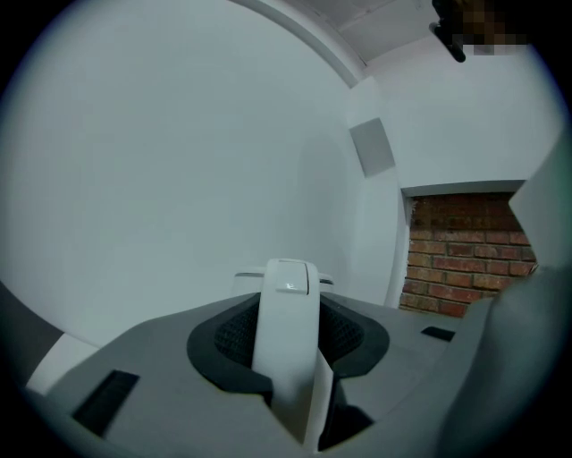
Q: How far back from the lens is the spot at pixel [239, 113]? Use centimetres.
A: About 21.6 centimetres.
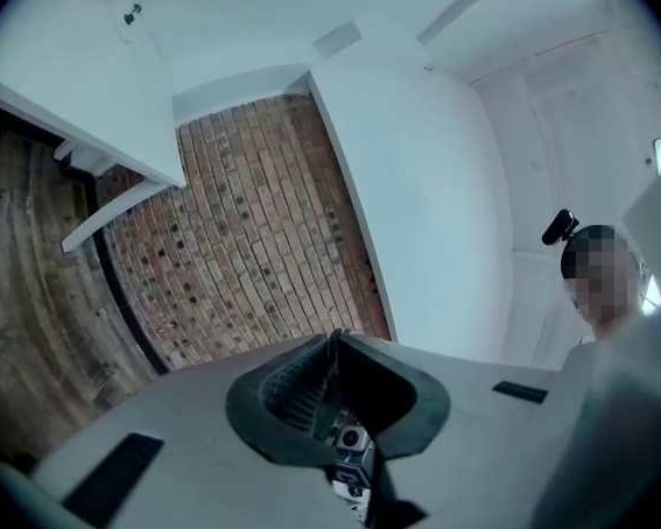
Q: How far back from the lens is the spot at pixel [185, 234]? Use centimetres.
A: About 64.4 centimetres.
